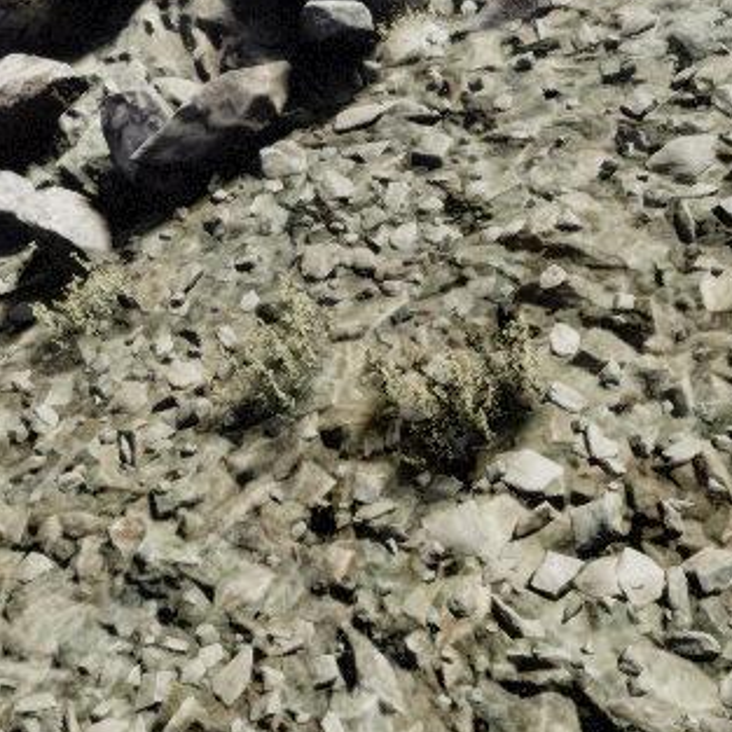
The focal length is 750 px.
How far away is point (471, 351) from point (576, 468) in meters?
0.61

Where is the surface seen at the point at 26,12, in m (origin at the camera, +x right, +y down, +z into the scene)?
(-1.54, -1.60, 4.17)

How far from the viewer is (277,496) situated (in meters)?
2.41

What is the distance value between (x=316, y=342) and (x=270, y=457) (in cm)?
49

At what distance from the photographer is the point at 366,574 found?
2145mm

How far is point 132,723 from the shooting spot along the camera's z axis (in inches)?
81.9

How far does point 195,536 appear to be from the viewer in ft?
8.04

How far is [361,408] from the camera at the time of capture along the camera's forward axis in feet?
8.40

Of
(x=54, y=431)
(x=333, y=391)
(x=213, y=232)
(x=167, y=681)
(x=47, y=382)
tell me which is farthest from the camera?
(x=213, y=232)

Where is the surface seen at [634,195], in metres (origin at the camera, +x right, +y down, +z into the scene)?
(0.99, -0.61, 2.76)

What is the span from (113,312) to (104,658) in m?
1.53

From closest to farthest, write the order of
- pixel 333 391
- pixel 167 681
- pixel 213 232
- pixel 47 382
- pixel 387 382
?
pixel 167 681
pixel 387 382
pixel 333 391
pixel 47 382
pixel 213 232

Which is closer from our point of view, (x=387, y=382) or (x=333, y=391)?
(x=387, y=382)

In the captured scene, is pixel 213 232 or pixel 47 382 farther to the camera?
pixel 213 232

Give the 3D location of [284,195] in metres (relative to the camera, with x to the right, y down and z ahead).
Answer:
(-0.32, -0.70, 3.49)

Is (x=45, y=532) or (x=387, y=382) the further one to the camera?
(x=45, y=532)

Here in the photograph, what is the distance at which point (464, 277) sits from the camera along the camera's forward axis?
110 inches

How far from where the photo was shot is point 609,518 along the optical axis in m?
1.93

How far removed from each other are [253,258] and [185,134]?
2.29 ft

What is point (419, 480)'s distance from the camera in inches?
89.4

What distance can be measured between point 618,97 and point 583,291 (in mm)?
1080

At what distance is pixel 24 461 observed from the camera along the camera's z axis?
2.95 metres

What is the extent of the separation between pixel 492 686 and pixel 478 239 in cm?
170
